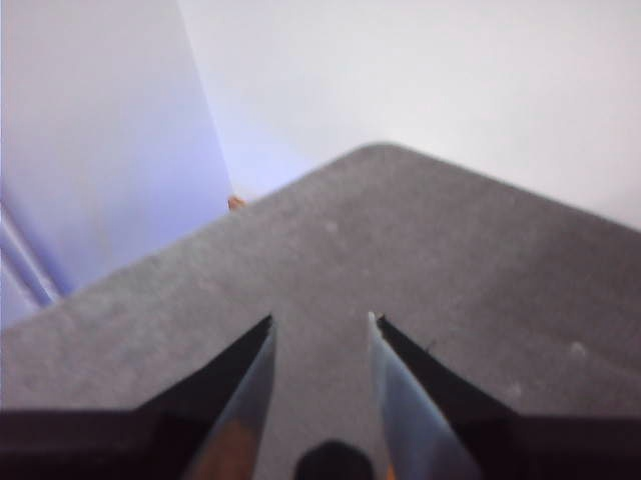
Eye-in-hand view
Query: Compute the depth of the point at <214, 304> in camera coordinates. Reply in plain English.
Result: From the viewpoint of this photo, the point at <214, 304> is 47.9 centimetres away.
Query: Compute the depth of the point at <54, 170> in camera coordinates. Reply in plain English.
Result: From the viewpoint of this photo, the point at <54, 170> is 102.0 centimetres away.
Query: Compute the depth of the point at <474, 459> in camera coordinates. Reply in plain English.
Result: From the viewpoint of this photo, the point at <474, 459> is 6.8 centimetres away.
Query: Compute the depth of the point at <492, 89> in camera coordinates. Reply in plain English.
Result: From the viewpoint of this photo, the point at <492, 89> is 54.8 centimetres away.
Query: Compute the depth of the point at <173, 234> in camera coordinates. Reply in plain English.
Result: From the viewpoint of this photo, the point at <173, 234> is 127.4 centimetres away.
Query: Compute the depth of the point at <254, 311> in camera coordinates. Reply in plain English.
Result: From the viewpoint of this photo, the point at <254, 311> is 46.4 centimetres away.
